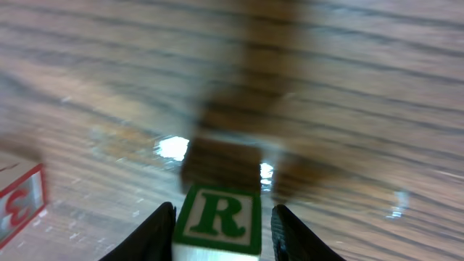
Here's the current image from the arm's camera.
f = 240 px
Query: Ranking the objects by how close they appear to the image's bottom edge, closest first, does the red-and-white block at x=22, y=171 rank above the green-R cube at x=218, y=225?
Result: No
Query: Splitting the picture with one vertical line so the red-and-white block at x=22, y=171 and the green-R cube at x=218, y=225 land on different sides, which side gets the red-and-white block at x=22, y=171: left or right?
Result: Left
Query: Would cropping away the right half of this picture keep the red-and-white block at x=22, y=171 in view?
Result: Yes
